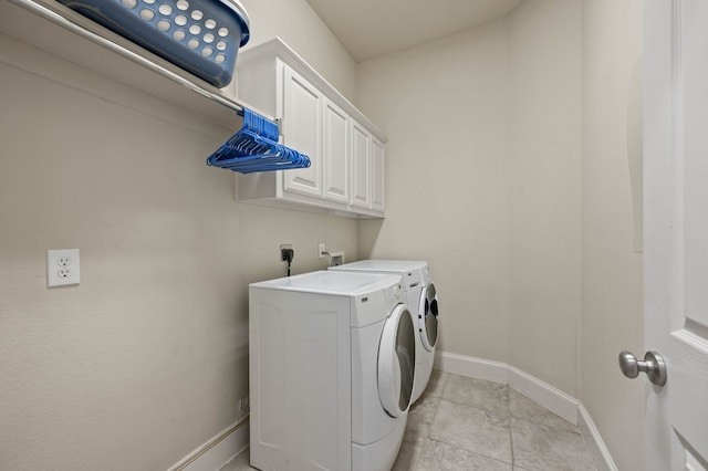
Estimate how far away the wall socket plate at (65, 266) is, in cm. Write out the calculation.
Edges: (63, 249), (63, 286)
Actual span ~ 12.7 cm
Span in pixels = 286 - 249 = 37 px
Focal length ~ 280 px
Distance from the camera = focal length * actual span / span in pixels = 280 * 12.7 / 37 = 96.1 cm
